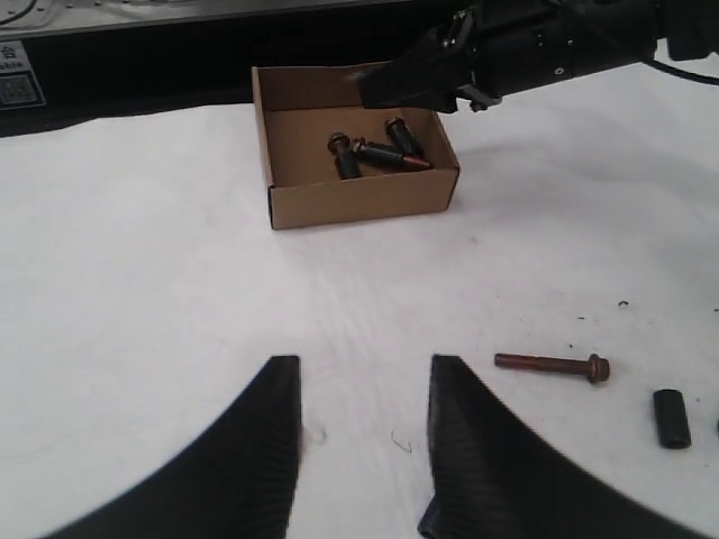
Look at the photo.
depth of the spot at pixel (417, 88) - 0.370 m.
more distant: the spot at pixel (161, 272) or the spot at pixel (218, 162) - The spot at pixel (218, 162).
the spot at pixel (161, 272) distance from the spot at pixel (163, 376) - 0.085 m.
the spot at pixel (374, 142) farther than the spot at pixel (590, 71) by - 0.166 m.
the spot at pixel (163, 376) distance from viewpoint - 0.362 m.
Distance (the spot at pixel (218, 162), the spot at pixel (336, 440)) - 0.264 m.
